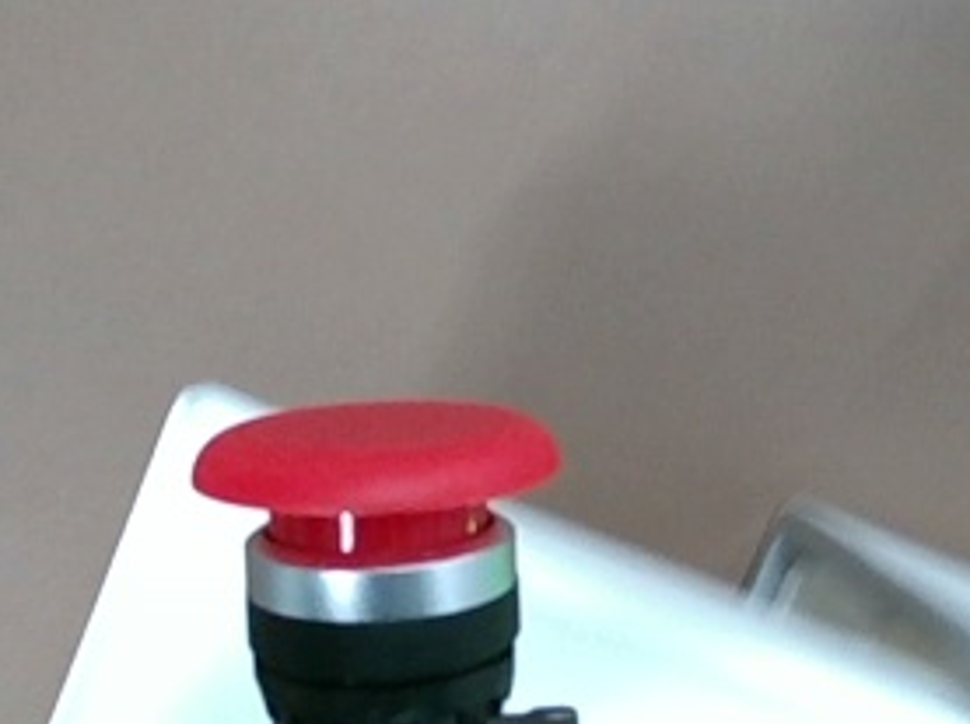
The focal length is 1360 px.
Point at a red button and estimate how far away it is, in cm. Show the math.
Location: (376, 480)
Opposite edges: (201, 492), (551, 474)
Apparent span = √((551 − 201)² + (492 − 474)²) = 350 px
Physical span ≈ 3.9 cm
Depth = focal length × physical span ÷ apparent span = 1360 × 3.9 ÷ 350 = 15.2 cm
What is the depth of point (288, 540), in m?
0.15
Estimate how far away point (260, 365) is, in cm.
42.5
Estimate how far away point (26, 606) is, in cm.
43.3
